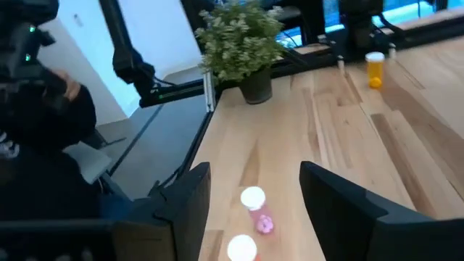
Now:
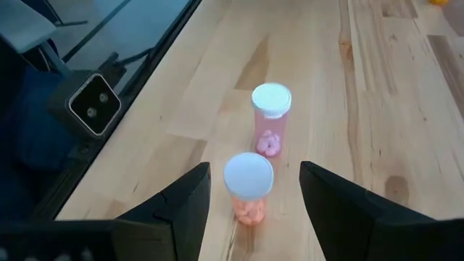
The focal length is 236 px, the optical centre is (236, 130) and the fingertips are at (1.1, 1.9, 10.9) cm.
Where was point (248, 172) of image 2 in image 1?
[242, 247]
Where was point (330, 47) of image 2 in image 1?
[302, 139]
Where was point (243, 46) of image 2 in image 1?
[242, 152]
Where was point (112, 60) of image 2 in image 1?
[156, 185]
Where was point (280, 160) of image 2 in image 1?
[274, 235]
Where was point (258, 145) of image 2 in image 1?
[257, 227]
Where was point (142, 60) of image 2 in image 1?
[174, 178]
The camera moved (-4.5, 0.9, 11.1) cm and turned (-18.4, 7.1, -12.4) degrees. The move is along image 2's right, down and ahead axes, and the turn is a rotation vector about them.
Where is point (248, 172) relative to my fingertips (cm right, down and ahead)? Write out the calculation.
In image 1: (242, 247)
Lens distortion: small
With the camera's turn undone = (242, 247) rotated by (18.4, -7.1, 12.4) degrees = (198, 160)
Shift in x = 198 - 248 = -50 px
Pixels from centre = 198 - 236 = -38 px
Depth = (focal length * move right - pixels from centre * move ahead) / shift = (236 * (-4.5) - (-38) * 11.1) / (-50) = (-1062 - (-421.8)) / (-50) = -640.2 / (-50) = 12.8 cm
Right of the camera = (x - centre x) * depth / focal length = (248 - 236) * 12.8 / 236 = 0.7 cm
Down from the camera = (y - centre y) * depth / focal length = (172 - 130) * 12.8 / 236 = 2.3 cm
Offset = (right, down, depth) - fingertips = (0.7, 2.3, 12.8) - (1.1, 1.9, 10.9) = (-0.4, 0.4, 1.9) cm
Between the fingers? no
